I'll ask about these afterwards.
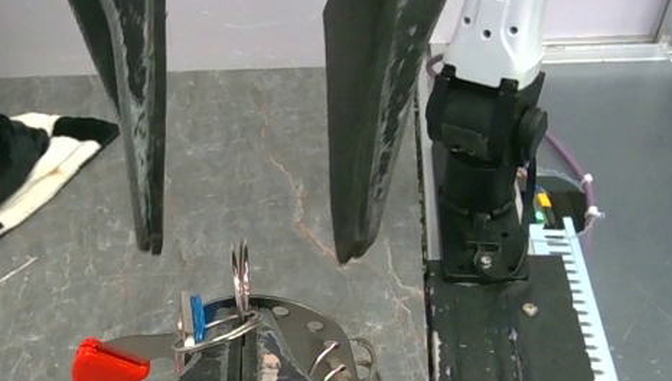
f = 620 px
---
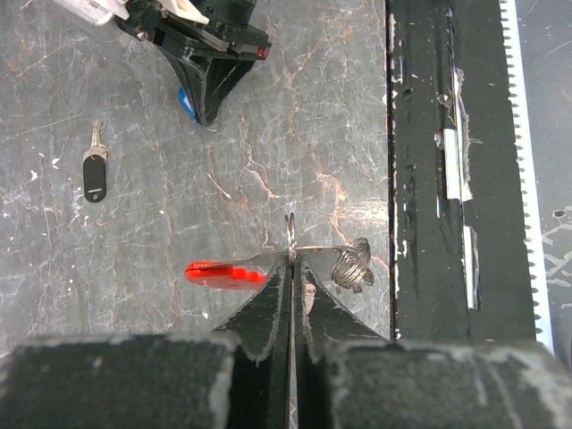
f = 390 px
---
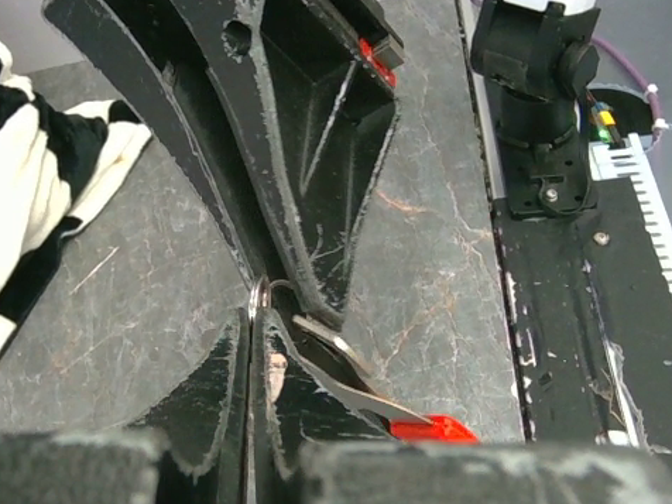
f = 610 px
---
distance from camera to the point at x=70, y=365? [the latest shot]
Depth: 543 mm.
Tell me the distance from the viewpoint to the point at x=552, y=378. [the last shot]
Roughly 464 mm from the viewpoint.
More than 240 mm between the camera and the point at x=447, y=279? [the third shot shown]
Yes.
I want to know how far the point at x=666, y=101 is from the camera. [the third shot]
About 593 mm.
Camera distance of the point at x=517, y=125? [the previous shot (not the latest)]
Its depth is about 354 mm.
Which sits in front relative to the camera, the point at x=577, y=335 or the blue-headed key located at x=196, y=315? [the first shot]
The blue-headed key located at x=196, y=315 is closer.
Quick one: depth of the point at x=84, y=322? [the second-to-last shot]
About 350 mm from the camera.
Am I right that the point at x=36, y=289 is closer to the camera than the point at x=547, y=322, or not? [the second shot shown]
No.
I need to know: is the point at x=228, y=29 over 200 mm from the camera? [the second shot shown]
Yes.
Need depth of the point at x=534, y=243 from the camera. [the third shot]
531 mm from the camera.
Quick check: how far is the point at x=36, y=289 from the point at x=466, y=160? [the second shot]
Best guess: 416 mm.
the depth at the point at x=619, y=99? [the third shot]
The point at x=619, y=99 sits about 602 mm away.
